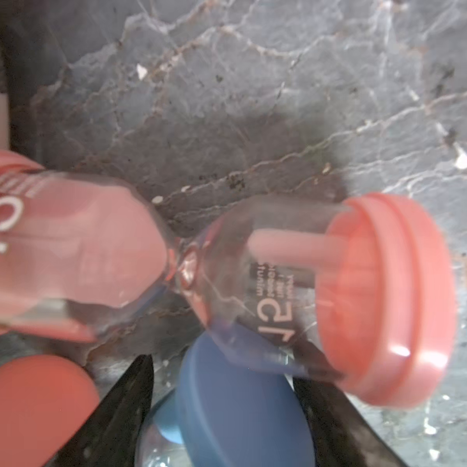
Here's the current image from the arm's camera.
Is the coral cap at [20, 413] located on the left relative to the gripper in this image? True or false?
True
